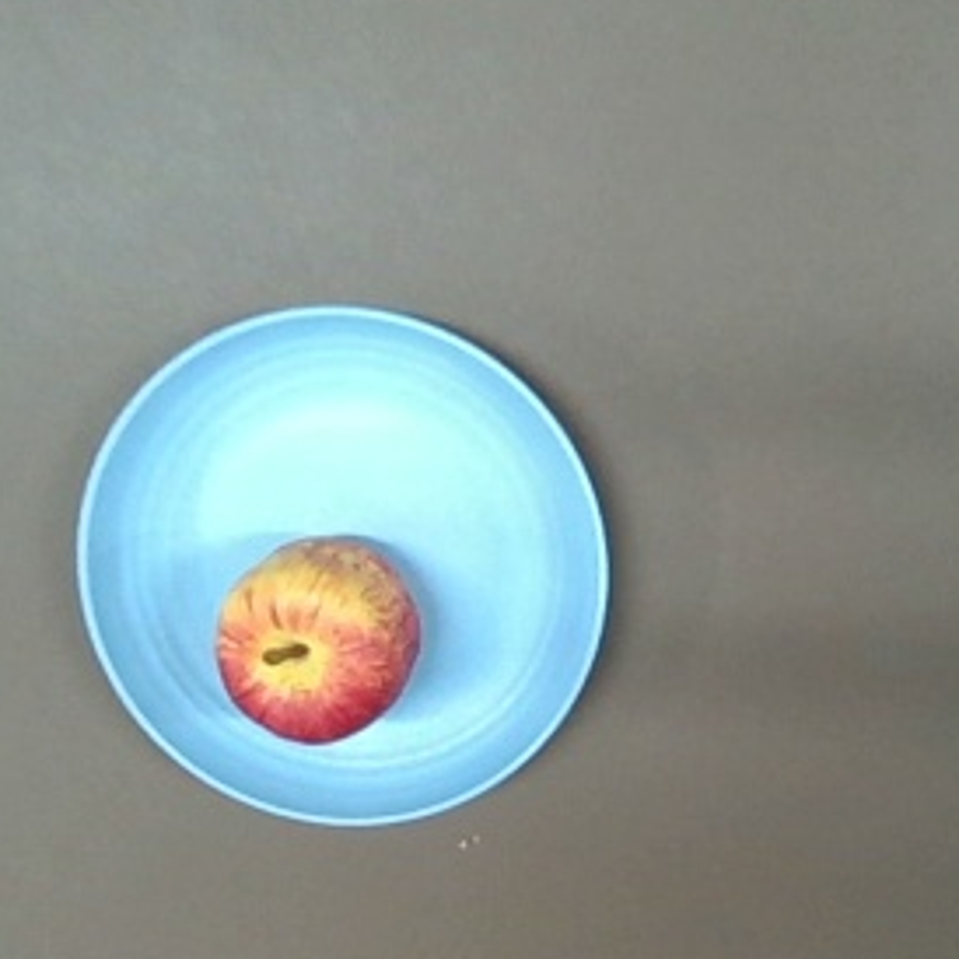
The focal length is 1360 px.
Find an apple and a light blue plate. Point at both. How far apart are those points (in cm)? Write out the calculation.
Apple: at (320, 628), depth ≈ 47.3 cm
Light blue plate: at (302, 421), depth ≈ 51.0 cm
Difference across the image ≈ 8.0 cm
Depth difference = 51.0 - 47.3 = 3.7 cm
Distance = √(difference across the image² + depth difference²) = √(8.0² + 3.7²) = 8.8 cm
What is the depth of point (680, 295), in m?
0.505
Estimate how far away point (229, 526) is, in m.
0.522
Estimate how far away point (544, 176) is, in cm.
49.4
